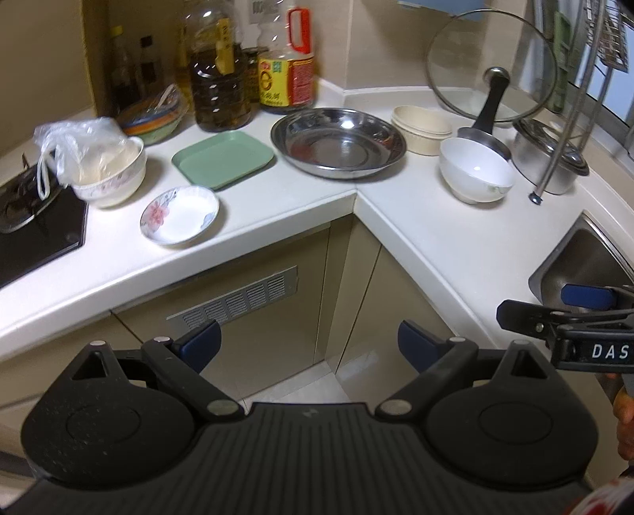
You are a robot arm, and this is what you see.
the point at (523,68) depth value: 0.538 m
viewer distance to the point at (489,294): 0.292 m
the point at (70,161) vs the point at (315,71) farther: the point at (315,71)
